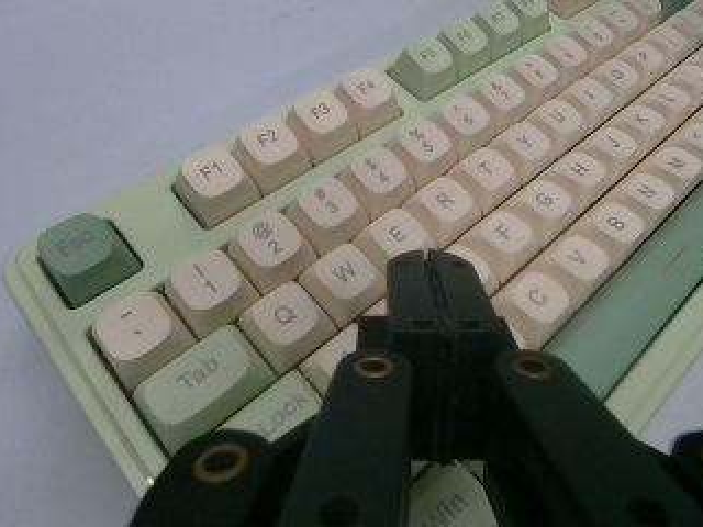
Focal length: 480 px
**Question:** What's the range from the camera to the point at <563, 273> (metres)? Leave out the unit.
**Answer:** 0.126

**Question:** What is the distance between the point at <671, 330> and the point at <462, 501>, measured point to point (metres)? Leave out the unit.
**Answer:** 0.075

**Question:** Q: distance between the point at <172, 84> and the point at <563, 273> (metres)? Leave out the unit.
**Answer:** 0.182

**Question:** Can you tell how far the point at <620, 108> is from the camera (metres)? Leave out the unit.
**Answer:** 0.171

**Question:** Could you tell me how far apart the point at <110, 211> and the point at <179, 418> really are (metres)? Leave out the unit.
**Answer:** 0.065

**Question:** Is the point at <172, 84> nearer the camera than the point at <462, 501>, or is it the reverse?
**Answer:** point at <462, 501>

